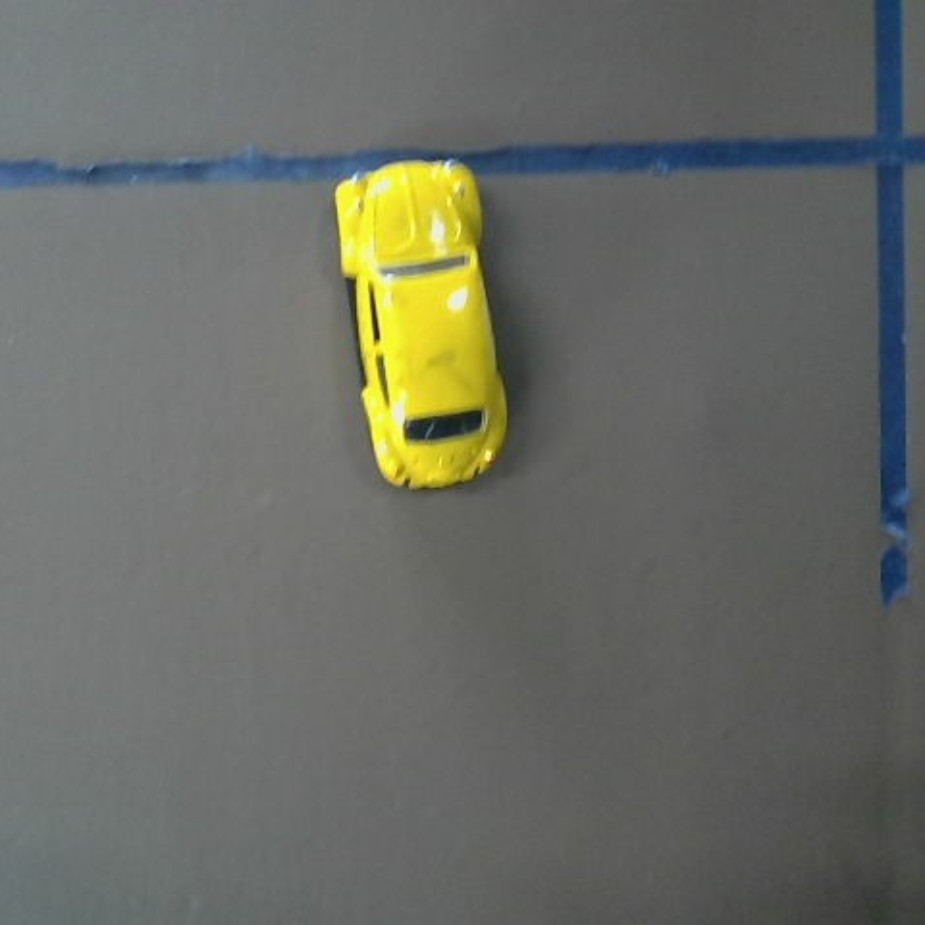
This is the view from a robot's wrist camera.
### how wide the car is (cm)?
4.4 cm

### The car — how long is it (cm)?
10.9 cm

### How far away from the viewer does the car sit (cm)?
29.2 cm

